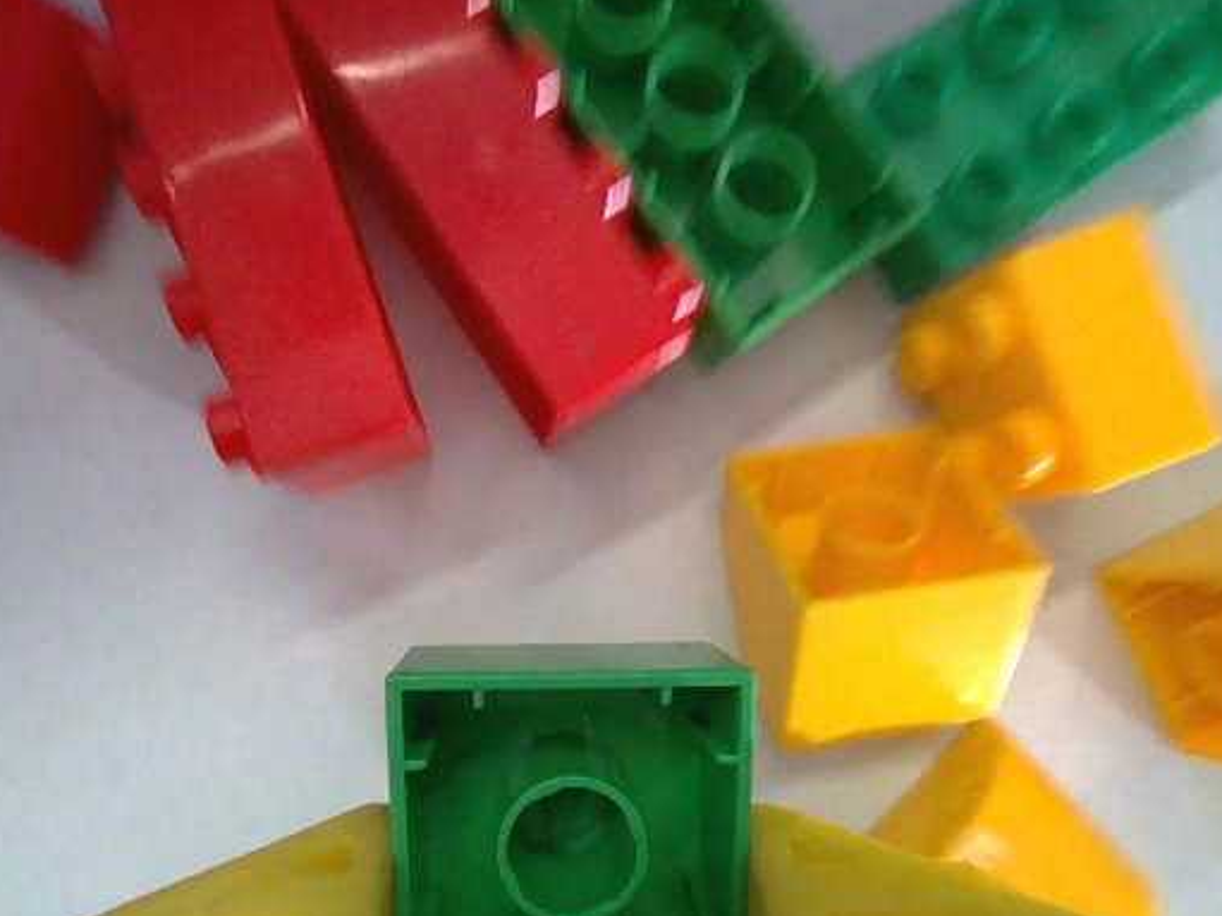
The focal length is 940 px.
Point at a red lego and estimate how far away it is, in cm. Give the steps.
Location: (225, 161)
Endpoints: (172, 227), (332, 172)
Apparent size = √((332 − 172)² + (227 − 172)²) = 169 px
Actual size ≈ 1.9 cm
Depth = focal length × actual size / apparent size = 940 × 1.9 / 169 = 10.6 cm
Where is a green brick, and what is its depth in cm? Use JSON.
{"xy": [1065, 68], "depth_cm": 12.9}
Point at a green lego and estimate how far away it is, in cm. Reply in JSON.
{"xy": [570, 778], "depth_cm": 8.4}
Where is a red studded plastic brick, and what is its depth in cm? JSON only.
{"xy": [512, 209], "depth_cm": 11.1}
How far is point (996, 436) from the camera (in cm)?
12.3
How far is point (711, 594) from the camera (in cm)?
14.1
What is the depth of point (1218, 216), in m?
0.15
